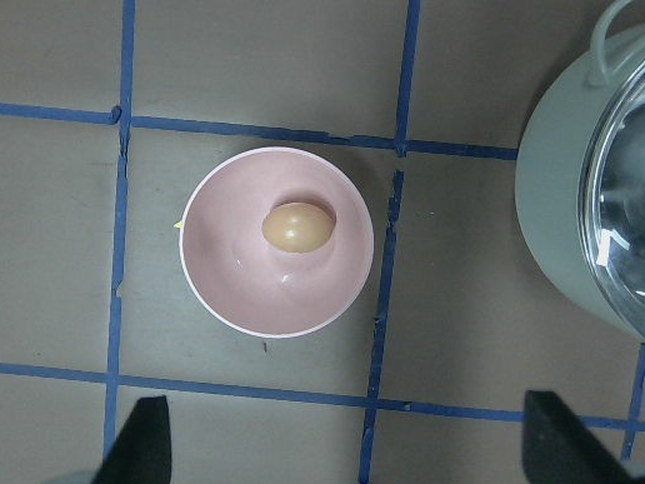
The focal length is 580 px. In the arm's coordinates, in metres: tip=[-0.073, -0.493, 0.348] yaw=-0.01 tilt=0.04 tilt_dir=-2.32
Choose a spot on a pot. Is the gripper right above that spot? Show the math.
Pot: at (606, 150)
Spot straight below the gripper: (322, 221)
Error right in the image ≈ 0.180 m
Error up in the image ≈ 0.061 m
Image right, in the arm's axes = (cos(yaw), sin(yaw)) = (cos(-0.01), sin(-0.01)) = (1.000, -0.010)
Image up, in the arm's axes = (-sin(yaw), cos(yaw)) = (0.010, 1.000)
Move = error right × image right + error up × image up = 0.180 × (1.000, -0.010) + 0.061 × (0.010, 1.000) = (0.181, 0.059) m
New position = tip + move = (-0.073, -0.493) + (0.181, 0.059) = (0.108, -0.434) m
Length of the move = √(0.181² + 0.059²) = 0.190 m
Lined up (within 0.02 m)? 0.190 ≥ 0.02, so no
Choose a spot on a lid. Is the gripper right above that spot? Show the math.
Lid: at (636, 199)
Spot straight below the gripper: (322, 221)
Error right in the image ≈ 0.250 m
Error up in the image ≈ 0.017 m
Image right, in the arm's axes = (cos(yaw), sin(yaw)) = (cos(-0.01), sin(-0.01)) = (1.000, -0.010)
Image up, in the arm's axes = (-sin(yaw), cos(yaw)) = (0.010, 1.000)
Move = error right × image right + error up × image up = 0.250 × (1.000, -0.010) + 0.017 × (0.010, 1.000) = (0.250, 0.015) m
New position = tip + move = (-0.073, -0.493) + (0.250, 0.015) = (0.177, -0.478) m
Length of the move = √(0.250² + 0.015²) = 0.250 m
Lined up (within 0.02 m)? 0.250 ≥ 0.02, so no
